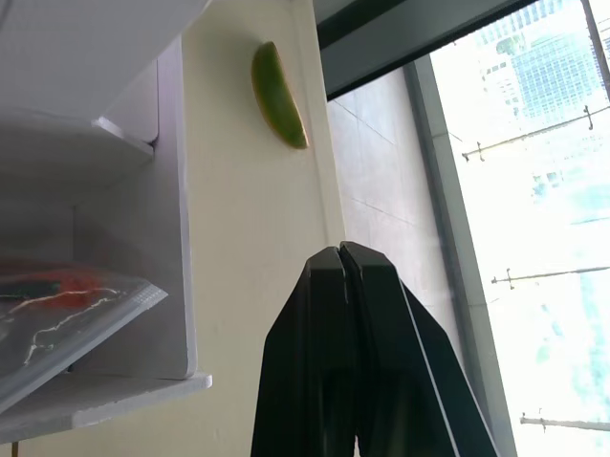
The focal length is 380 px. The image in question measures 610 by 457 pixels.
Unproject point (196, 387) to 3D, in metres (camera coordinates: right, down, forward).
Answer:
(-0.046, 0.067, 0.157)

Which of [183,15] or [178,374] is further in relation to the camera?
[178,374]

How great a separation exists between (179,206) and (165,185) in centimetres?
1.5

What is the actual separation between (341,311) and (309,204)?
1.407 ft

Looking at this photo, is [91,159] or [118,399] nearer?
[118,399]

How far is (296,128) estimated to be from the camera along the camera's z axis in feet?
1.583

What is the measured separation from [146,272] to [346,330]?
13.7 centimetres

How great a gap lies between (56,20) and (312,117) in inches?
18.64

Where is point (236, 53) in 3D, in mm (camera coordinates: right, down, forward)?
(-82, -212, 449)

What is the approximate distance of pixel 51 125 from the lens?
15.0 centimetres

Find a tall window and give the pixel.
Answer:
(534, 142)

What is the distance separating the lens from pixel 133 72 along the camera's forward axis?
0.414ft

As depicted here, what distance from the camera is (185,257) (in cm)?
16.8

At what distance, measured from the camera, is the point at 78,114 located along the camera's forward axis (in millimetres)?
146

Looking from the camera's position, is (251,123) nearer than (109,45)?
No

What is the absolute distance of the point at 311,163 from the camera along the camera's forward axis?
1.697 ft

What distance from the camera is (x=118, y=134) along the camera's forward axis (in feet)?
0.552

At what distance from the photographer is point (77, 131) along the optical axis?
0.157 metres
